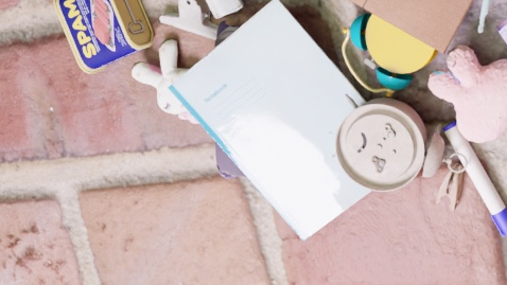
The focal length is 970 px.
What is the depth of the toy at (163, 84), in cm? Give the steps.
Edges: (165, 40), (196, 124)
Physical span ≈ 11.7 cm
Apparent span = sqrt((196 - 165)^2 + (124 - 40)^2) = 90 px
Distance = focal length * physical span / apparent span = 970 * 11.7 / 90 = 126.1 cm
